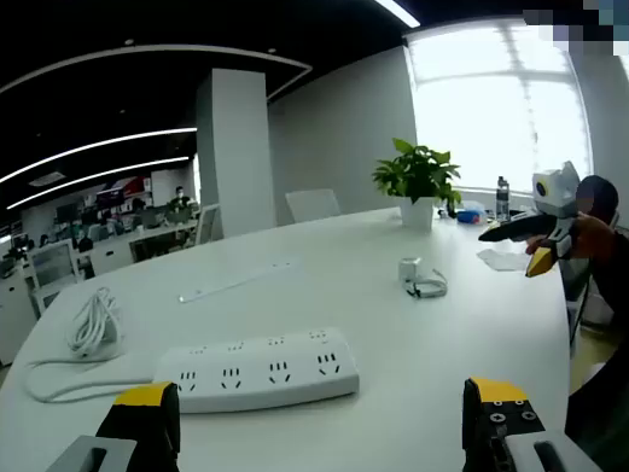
Q: Please report the distance between the lens and the bottle seen at x=504, y=197. (Unit: centimeters) Roughly is fine. Say it as you would aloud.
A: one hundred three centimetres
Q: The white power strip seen at x=255, y=373: more than 26 centimetres from the lens or not? Write 1 for yes and 0 for no.
A: 0
Q: How far apart, point to point, are the round white desk seen at x=328, y=278 and the bottle seen at x=504, y=197 in centimeters? Roughly is fine. Say it as you would aloud.
A: one hundred eleven centimetres
Q: What's the camera's distance to the round white desk seen at x=328, y=278 in centimeters? Roughly is fine. Say it as you would aloud.
A: fifty centimetres
